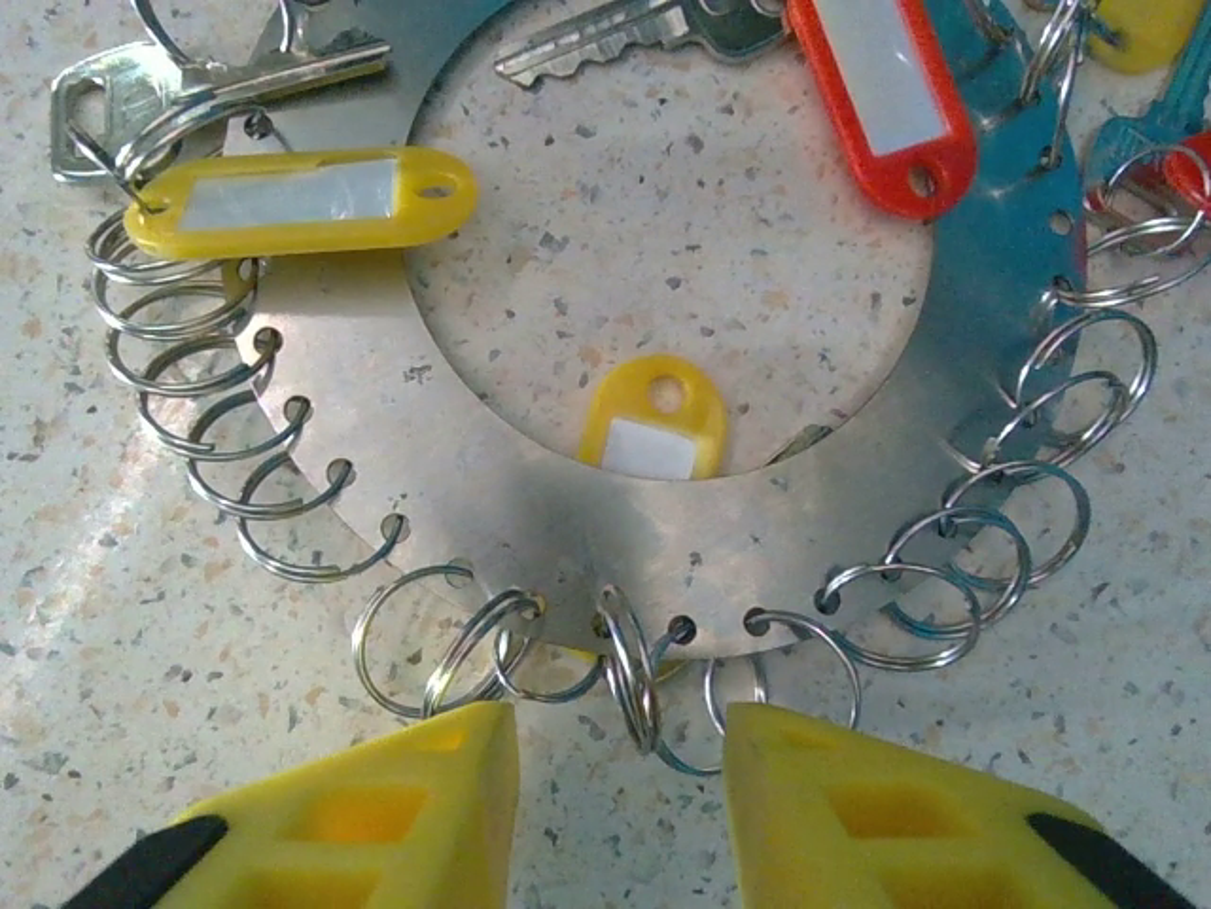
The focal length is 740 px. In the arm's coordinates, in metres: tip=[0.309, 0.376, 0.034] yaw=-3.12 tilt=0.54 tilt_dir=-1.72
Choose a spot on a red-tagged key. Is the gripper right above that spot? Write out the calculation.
Red-tagged key: at (877, 57)
Going straight down, the gripper lands at: (605, 700)
Offset right in the picture ≈ 0.046 m
Offset up in the picture ≈ 0.103 m
Picture right, in the arm's axes = (cos(yaw), sin(yaw)) = (cos(-3.12), sin(-3.12)) = (-1.000, -0.022)
Picture up, in the arm's axes = (-sin(yaw), cos(yaw)) = (0.022, -1.000)
Move = offset right × picture right + offset up × picture up = 0.046 × (-1.000, -0.022) + 0.103 × (0.022, -1.000) = (-0.044, -0.104) m
New position = tip + move = (0.309, 0.376) + (-0.044, -0.104) = (0.265, 0.272) m
Length of the move = √((-0.044)² + (-0.104)²) = 0.113 m
Lined up (within 0.02 m)? 0.113 ≥ 0.02, so no
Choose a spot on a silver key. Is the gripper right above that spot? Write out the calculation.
Silver key: at (738, 29)
Going straight down, the gripper lands at: (605, 700)
Offset right in the picture ≈ 0.023 m
Offset up in the picture ≈ 0.110 m
Picture right, in the arm's axes = (cos(yaw), sin(yaw)) = (cos(-3.12), sin(-3.12)) = (-1.000, -0.022)
Picture up, in the arm's axes = (-sin(yaw), cos(yaw)) = (0.022, -1.000)
Move = offset right × picture right + offset up × picture up = 0.023 × (-1.000, -0.022) + 0.110 × (0.022, -1.000) = (-0.021, -0.111) m
New position = tip + move = (0.309, 0.376) + (-0.021, -0.111) = (0.288, 0.265) m
Length of the move = √((-0.021)² + (-0.111)²) = 0.113 m
Lined up (within 0.02 m)? 0.113 ≥ 0.02, so no
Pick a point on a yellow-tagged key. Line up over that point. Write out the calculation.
Yellow-tagged key: at (292, 203)
Going straight down, the gripper lands at: (605, 700)
Offset right in the picture ≈ -0.045 m
Offset up in the picture ≈ 0.072 m
Picture right, in the arm's axes = (cos(yaw), sin(yaw)) = (cos(-3.12), sin(-3.12)) = (-1.000, -0.022)
Picture up, in the arm's axes = (-sin(yaw), cos(yaw)) = (0.022, -1.000)
Move = offset right × picture right + offset up × picture up = -0.045 × (-1.000, -0.022) + 0.072 × (0.022, -1.000) = (0.047, -0.071) m
New position = tip + move = (0.309, 0.376) + (0.047, -0.071) = (0.356, 0.305) m
Length of the move = √(0.047² + (-0.071)²) = 0.085 m
Lined up before moving (within 0.02 m)? 0.085 ≥ 0.02, so no
